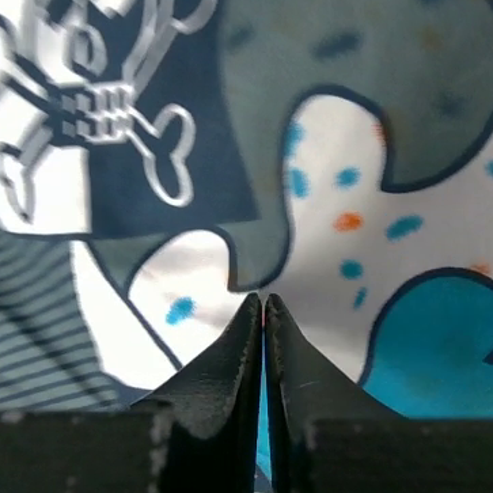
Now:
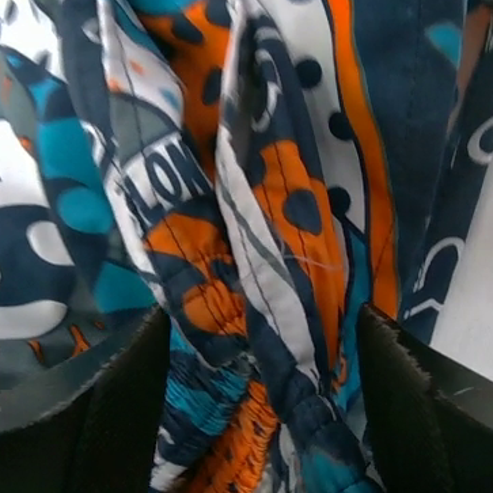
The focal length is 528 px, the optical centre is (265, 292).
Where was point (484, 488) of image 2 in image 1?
on the gripper
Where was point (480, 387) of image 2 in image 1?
on the gripper
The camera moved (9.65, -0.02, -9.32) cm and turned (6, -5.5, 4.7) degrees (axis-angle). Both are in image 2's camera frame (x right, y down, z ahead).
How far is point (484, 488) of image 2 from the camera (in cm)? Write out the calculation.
Same point in image 1: it moves with the camera, so can't triangulate
Depth by eye ≈ 6.7 cm
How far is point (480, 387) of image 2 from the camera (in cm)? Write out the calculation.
Same point in image 1: it moves with the camera, so can't triangulate
Depth by eye ≈ 8.8 cm
